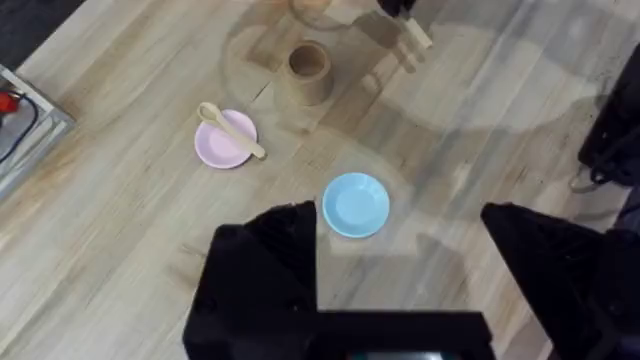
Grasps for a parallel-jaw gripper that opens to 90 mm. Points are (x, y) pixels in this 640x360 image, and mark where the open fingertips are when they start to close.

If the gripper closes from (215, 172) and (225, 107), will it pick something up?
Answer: Yes

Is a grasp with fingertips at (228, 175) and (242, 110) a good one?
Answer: Yes

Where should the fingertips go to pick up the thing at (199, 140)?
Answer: [[197, 161], [257, 123]]

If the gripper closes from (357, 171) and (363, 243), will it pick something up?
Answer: Yes

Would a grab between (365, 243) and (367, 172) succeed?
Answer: Yes

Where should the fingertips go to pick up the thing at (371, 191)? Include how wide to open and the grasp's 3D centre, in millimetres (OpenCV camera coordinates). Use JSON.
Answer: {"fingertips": [[318, 196], [391, 216]], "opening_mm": 90, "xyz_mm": [46, 28, 438]}

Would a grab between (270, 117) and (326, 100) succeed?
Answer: No

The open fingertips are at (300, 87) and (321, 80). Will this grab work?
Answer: No

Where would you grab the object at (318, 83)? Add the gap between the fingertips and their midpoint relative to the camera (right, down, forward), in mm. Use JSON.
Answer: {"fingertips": [[278, 78], [340, 71]], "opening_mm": 79, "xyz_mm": [-10, -137, 461]}

